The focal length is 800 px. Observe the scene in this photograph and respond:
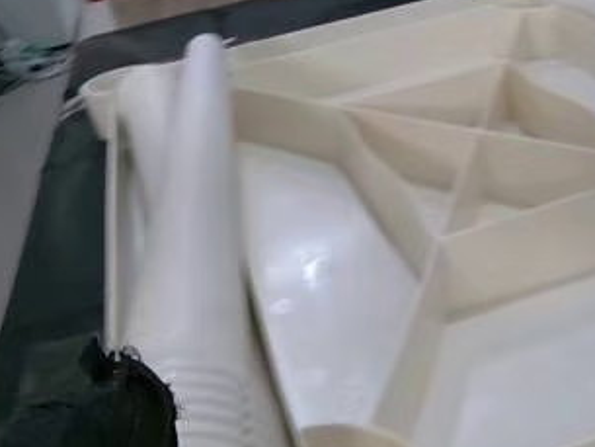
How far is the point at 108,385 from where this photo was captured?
9.2 centimetres

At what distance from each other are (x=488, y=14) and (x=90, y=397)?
515 mm

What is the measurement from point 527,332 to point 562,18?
1.005 feet

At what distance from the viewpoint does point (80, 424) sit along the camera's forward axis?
81mm

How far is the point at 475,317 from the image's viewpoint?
0.295 m

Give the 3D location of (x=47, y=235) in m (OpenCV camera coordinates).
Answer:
(-0.139, 0.008, 0.462)

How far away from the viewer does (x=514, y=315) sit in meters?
0.291

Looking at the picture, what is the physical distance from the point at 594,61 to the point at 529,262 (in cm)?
22.4

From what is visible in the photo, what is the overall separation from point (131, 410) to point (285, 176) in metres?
0.351

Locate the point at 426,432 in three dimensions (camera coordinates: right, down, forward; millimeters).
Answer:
(40, 65, 242)

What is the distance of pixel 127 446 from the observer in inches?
3.49

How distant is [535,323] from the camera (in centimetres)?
28.4

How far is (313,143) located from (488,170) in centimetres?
11.9

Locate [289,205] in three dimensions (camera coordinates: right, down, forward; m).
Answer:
(-0.003, -0.008, 0.406)

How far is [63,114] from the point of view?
2.099 ft

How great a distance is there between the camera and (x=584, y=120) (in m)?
0.385

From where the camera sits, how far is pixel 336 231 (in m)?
0.373
